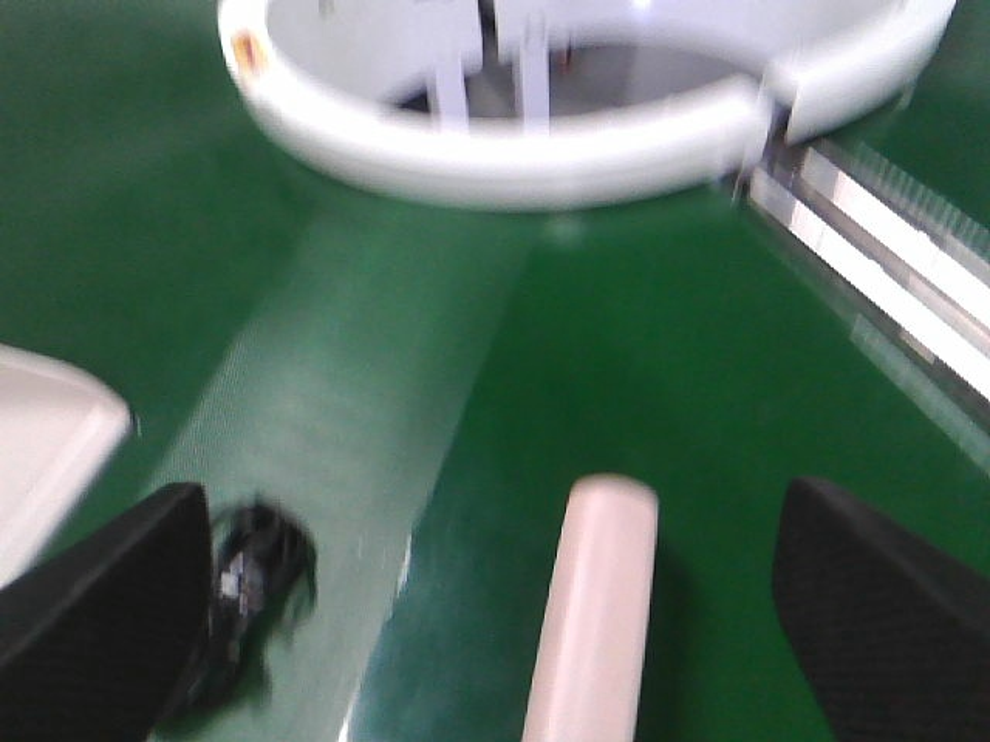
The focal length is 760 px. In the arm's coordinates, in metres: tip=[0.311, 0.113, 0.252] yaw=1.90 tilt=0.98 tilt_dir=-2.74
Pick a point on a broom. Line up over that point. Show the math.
Broom: at (596, 603)
Spot straight below the gripper: (533, 727)
Error right in the image ≈ 0.025 m
Error up in the image ≈ 0.043 m
Image right, in the arm's axes = (cos(yaw), sin(yaw)) = (cos(1.90), sin(1.90)) = (-0.323, 0.946)
Image up, in the arm's axes = (-sin(yaw), cos(yaw)) = (-0.946, -0.323)
Move = error right × image right + error up × image up = 0.025 × (-0.323, 0.946) + 0.043 × (-0.946, -0.323) = (-0.049, 0.010) m
New position = tip + move = (0.311, 0.113) + (-0.049, 0.010) = (0.262, 0.123) m
Distance to move = √((-0.049)² + 0.010²) = 0.050 m
Lined up already (within 0.02 m)? 0.050 ≥ 0.02, so no
